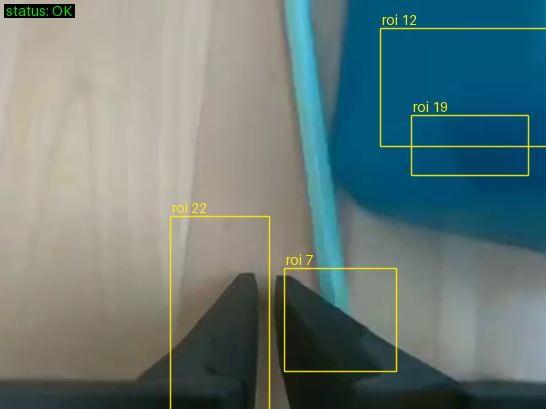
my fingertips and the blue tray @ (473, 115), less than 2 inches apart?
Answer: no
